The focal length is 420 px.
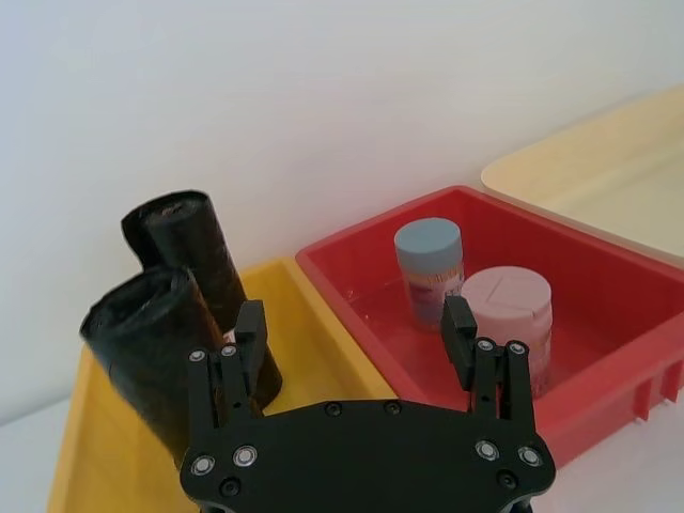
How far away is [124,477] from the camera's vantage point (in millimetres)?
270

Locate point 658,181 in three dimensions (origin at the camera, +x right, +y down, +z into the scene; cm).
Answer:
(34.7, -8.4, 45.4)

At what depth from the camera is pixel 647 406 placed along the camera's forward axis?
228 mm

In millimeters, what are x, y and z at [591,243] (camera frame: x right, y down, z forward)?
(170, -10, 283)

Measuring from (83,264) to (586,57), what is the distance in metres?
0.530

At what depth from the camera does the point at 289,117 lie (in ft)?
1.161

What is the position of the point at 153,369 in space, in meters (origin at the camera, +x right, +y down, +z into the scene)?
(-0.071, 0.042, 0.157)

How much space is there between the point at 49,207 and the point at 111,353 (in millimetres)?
213

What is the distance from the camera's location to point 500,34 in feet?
1.318

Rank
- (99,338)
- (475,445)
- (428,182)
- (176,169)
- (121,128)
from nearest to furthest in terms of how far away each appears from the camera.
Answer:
(475,445) < (99,338) < (121,128) < (176,169) < (428,182)

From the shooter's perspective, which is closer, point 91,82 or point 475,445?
point 475,445

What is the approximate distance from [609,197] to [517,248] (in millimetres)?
189

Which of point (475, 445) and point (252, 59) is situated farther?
point (252, 59)

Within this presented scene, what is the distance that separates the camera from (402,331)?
0.346m

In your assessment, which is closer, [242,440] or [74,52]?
[242,440]

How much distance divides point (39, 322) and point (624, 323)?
437 mm

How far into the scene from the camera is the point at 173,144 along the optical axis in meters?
0.324

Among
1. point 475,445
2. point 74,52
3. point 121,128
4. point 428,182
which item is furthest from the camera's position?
point 428,182

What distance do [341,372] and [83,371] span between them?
0.614 feet

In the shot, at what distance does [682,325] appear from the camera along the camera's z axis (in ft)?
0.673

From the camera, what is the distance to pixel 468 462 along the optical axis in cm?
10.3

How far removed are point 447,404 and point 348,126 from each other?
0.806 ft

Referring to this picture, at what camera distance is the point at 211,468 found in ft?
0.333
